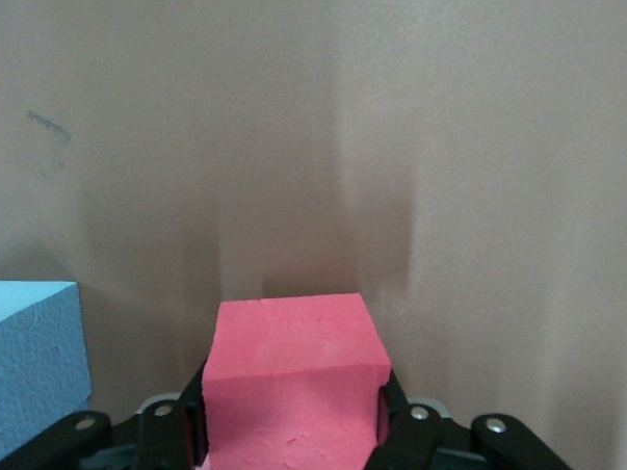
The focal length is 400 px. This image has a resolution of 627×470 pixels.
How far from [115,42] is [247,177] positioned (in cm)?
7.7

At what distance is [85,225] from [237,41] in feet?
0.349

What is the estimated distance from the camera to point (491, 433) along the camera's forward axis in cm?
10.2

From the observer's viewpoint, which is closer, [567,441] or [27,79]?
[27,79]

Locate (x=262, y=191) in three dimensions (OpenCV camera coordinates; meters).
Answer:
(-0.022, -0.019, 0.178)

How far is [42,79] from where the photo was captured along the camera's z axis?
17.2 cm

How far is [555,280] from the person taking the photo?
0.179 meters

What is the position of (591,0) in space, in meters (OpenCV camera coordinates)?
(0.109, -0.092, 0.154)

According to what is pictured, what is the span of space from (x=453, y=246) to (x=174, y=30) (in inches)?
5.89

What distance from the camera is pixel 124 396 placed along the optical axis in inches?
8.00

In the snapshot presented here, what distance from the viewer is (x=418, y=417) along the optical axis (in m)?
0.112

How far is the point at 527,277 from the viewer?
0.587 ft

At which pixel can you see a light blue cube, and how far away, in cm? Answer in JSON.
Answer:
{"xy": [34, 362], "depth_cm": 16.6}

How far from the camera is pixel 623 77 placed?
16.0 centimetres

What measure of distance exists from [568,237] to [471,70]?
8.5 centimetres

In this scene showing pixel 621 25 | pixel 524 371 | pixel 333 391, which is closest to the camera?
pixel 333 391

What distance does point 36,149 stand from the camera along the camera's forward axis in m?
0.179

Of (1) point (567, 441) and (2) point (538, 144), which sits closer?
(2) point (538, 144)

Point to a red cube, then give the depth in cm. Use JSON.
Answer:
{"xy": [295, 384], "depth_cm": 12.0}
